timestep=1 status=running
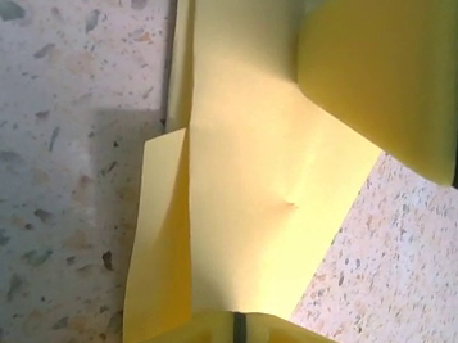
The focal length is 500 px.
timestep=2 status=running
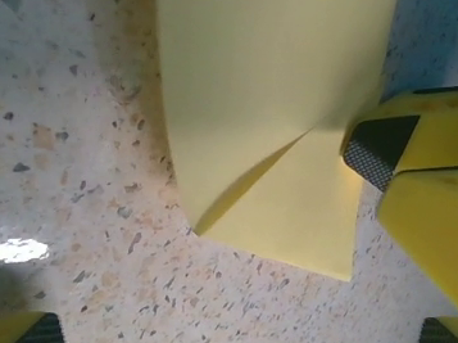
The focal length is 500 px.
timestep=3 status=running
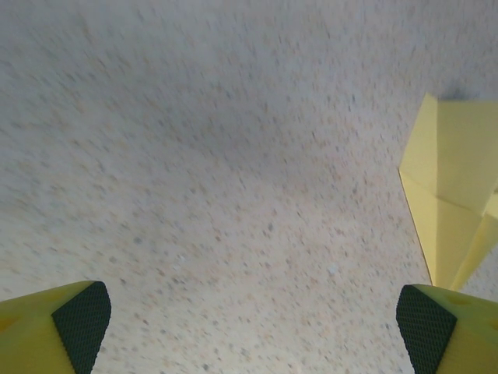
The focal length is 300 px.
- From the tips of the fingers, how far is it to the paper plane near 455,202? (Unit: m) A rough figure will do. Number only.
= 0.26
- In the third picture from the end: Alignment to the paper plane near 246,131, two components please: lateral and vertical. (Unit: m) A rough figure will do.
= right: 0.00, up: 0.03
